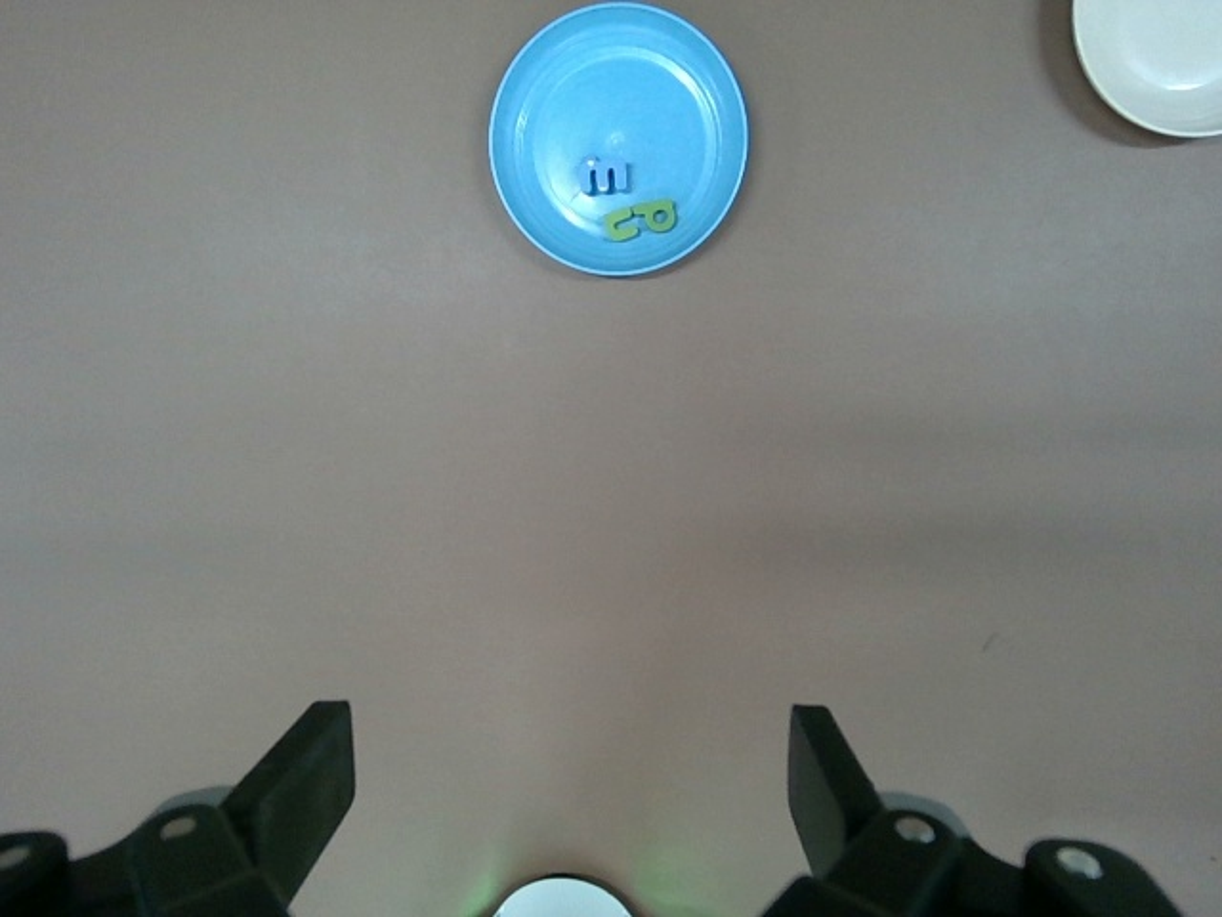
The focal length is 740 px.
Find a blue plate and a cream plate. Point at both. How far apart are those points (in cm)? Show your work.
Blue plate: at (631, 86), depth ≈ 57.4 cm
Cream plate: at (1154, 58), depth ≈ 55.7 cm
Offset in the image plane ≈ 39.6 cm
Depth offset = 57.4 − 55.7 = 1.7 cm
Straight-line distance = √(offset in the image plane² + depth offset²) = √(39.6² + 1.7²) = 39.6 cm
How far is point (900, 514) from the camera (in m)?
0.636
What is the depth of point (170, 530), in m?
0.662
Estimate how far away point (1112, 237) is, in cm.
58.8
